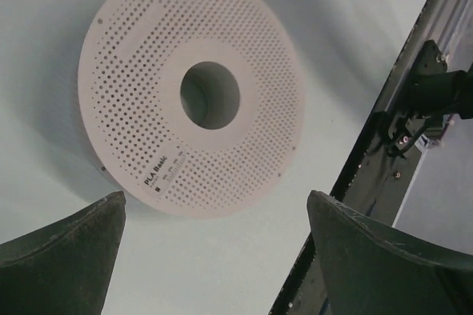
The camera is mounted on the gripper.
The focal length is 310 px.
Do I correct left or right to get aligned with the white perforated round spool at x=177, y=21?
left
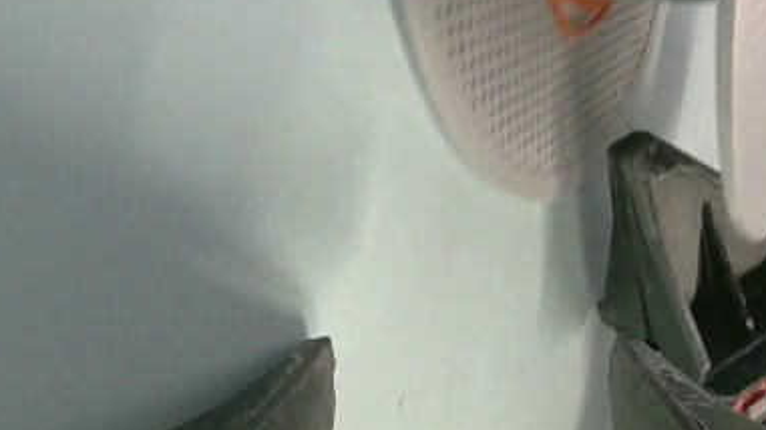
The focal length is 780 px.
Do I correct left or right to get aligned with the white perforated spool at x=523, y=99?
right
